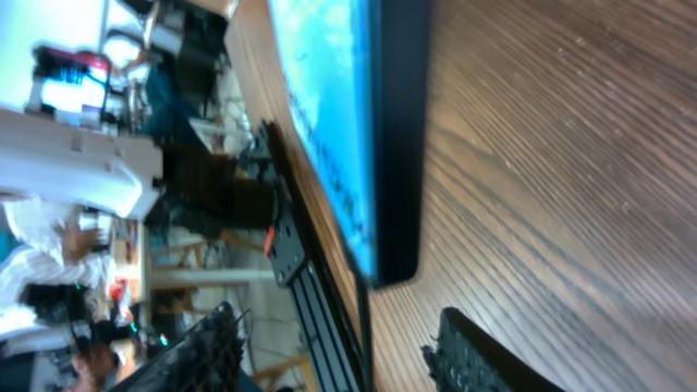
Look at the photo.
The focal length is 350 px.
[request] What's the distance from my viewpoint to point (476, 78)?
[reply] 25.6 centimeters.
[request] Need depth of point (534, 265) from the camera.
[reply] 21.0 centimeters.
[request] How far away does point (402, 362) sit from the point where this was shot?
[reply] 28.1 centimeters.
